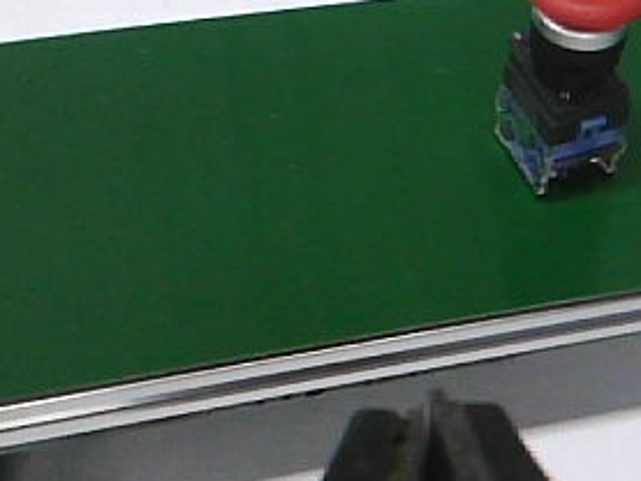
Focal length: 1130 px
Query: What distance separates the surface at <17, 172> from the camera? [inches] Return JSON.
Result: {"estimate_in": 14.7}
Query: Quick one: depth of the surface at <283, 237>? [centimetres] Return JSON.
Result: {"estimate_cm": 35.5}
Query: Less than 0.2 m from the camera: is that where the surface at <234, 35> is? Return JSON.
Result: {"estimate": false}
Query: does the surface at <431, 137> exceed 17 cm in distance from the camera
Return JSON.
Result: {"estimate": true}
